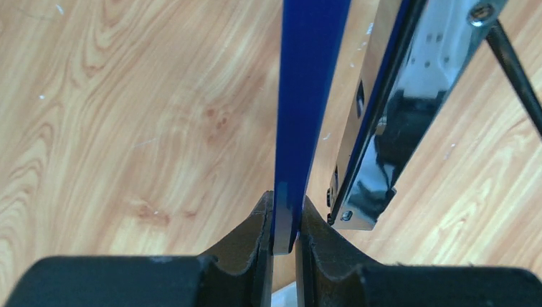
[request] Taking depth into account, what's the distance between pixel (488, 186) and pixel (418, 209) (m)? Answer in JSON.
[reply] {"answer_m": 0.05}
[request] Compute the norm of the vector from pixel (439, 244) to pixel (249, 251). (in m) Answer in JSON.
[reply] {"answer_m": 0.20}
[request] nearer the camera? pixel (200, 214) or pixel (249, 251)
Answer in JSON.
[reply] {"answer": "pixel (249, 251)"}
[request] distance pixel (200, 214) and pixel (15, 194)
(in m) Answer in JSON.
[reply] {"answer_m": 0.15}
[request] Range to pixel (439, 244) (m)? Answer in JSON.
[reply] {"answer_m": 0.22}
